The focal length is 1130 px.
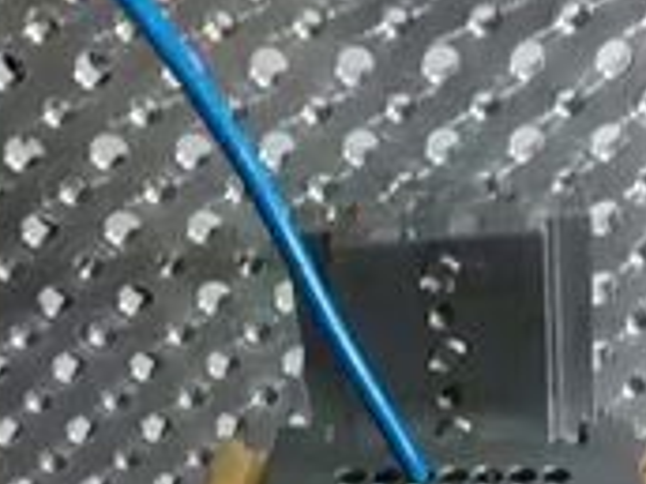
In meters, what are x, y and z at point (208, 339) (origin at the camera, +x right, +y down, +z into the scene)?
(-0.030, 0.025, 0.297)

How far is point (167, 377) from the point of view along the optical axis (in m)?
0.302

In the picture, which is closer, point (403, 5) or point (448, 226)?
point (448, 226)

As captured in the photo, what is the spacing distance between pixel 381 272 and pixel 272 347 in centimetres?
15.7

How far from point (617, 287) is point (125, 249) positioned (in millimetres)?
124

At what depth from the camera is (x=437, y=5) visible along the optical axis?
0.257 meters

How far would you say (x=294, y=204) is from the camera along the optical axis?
0.279 meters

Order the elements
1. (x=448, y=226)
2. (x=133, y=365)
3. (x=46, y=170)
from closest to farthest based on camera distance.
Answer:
(x=448, y=226)
(x=46, y=170)
(x=133, y=365)

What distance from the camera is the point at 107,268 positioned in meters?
0.291

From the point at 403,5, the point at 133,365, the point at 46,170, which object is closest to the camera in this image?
the point at 403,5

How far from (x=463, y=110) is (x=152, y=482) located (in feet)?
0.447

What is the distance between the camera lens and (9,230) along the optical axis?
288 mm

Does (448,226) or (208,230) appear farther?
(208,230)

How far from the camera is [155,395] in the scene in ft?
1.000

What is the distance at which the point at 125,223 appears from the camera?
0.934 ft

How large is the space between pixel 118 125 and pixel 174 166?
1.6 centimetres

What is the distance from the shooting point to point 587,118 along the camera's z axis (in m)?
0.265

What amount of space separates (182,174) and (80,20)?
0.134 ft

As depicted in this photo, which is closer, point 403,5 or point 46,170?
point 403,5

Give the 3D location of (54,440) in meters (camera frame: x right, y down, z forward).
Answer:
(-0.072, 0.054, 0.313)

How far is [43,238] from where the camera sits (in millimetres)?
290

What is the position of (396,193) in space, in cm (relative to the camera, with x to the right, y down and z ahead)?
(1.8, -1.2, 27.7)

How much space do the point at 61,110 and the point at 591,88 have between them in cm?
12.4
